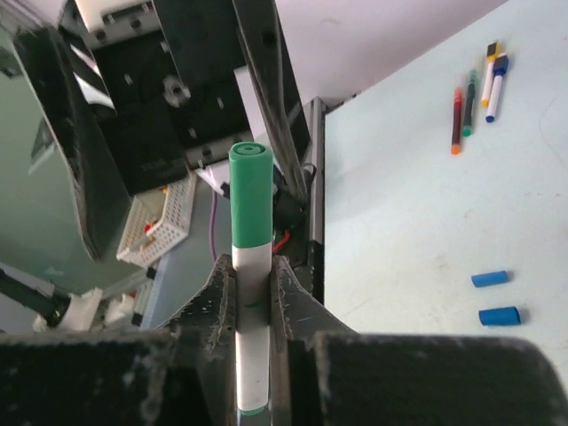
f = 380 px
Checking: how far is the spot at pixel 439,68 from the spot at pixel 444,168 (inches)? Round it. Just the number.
8
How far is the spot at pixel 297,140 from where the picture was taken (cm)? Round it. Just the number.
22
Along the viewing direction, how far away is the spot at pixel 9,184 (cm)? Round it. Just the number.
151
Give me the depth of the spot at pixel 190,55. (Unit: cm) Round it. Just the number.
20
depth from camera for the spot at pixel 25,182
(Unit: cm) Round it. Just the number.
151
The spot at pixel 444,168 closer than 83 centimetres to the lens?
Yes.
